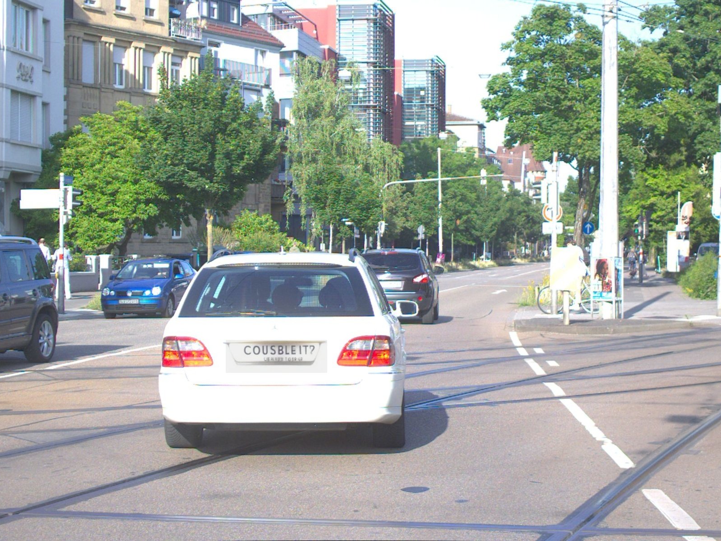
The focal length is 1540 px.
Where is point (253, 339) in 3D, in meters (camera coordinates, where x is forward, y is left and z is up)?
(10.19, 0.71, -0.45)

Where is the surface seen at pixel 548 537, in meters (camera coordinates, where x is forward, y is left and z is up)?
(8.54, -1.04, -1.46)

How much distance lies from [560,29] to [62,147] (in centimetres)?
2087

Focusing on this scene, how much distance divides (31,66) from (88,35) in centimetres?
1554

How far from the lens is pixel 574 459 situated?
1145cm

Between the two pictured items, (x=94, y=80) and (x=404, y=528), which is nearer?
(x=404, y=528)

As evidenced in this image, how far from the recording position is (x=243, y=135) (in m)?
50.9

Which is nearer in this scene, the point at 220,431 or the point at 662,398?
the point at 220,431

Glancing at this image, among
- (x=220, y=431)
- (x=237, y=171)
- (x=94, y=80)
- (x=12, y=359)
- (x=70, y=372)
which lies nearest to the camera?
(x=220, y=431)

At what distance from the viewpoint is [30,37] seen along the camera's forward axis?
57236 mm

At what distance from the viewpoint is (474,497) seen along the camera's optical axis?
31.9 feet

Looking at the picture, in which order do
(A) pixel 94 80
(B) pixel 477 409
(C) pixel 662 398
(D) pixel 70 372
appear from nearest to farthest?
(B) pixel 477 409
(C) pixel 662 398
(D) pixel 70 372
(A) pixel 94 80

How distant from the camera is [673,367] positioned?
69.4ft

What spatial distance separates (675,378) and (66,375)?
24.9 ft

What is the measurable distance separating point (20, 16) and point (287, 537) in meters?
49.9

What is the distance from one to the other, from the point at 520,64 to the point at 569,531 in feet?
157

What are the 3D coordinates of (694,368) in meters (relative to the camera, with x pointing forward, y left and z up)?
(21.11, -4.54, -1.32)

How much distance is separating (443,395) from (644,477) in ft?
20.6

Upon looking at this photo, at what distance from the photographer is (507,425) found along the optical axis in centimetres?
1361

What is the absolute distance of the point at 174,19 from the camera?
77213 millimetres

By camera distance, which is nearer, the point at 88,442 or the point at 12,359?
the point at 88,442

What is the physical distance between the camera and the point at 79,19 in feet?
209

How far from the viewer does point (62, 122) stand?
62276 mm
